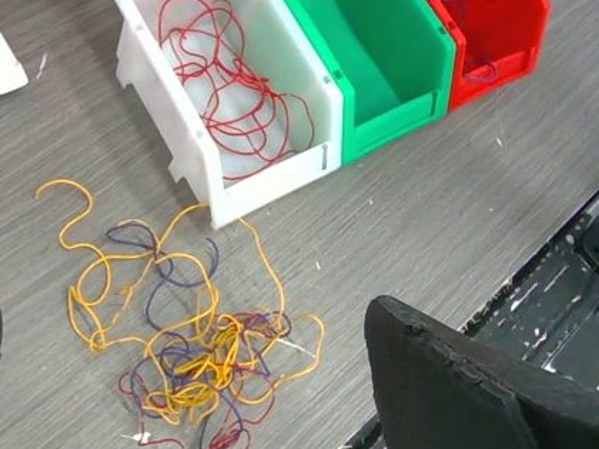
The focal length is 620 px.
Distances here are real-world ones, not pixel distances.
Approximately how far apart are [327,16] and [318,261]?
9.35 inches

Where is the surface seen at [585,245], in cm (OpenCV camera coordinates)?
(25.6, 2.0, 61.3)

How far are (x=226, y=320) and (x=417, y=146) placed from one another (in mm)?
245

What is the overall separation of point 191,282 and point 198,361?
6.0 centimetres

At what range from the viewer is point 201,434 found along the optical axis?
42.9 cm

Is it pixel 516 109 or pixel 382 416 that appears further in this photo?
pixel 516 109

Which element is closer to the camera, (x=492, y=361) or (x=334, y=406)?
(x=492, y=361)

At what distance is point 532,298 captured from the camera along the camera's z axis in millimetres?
579

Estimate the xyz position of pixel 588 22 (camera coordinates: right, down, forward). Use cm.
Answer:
(30.4, -21.7, 72.3)

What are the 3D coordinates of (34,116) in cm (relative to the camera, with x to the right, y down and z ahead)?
(-20.2, -8.3, 44.6)

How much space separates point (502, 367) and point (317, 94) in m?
0.391

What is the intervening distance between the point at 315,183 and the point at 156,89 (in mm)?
158

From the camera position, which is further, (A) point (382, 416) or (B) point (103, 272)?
(B) point (103, 272)

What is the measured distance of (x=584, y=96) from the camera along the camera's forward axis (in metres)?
0.685

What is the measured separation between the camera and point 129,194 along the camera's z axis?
0.459 meters

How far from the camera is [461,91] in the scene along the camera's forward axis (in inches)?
22.26

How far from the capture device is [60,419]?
1.291ft

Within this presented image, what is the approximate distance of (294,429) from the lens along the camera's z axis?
458 millimetres

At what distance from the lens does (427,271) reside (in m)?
0.546

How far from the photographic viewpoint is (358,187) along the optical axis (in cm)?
54.4

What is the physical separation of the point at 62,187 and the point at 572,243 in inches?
18.17

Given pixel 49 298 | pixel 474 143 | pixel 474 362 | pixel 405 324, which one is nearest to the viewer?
pixel 474 362

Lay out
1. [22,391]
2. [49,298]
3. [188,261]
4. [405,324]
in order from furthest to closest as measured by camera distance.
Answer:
[188,261] > [49,298] > [22,391] > [405,324]
